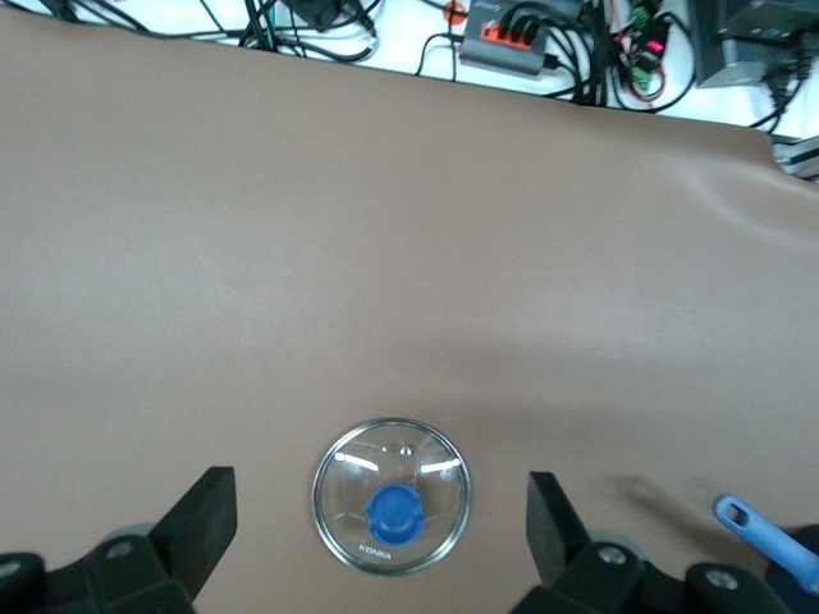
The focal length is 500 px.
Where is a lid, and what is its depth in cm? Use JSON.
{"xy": [392, 512], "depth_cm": 49.3}
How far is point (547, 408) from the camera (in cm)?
56.9
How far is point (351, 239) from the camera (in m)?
0.548
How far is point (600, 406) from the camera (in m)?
0.576
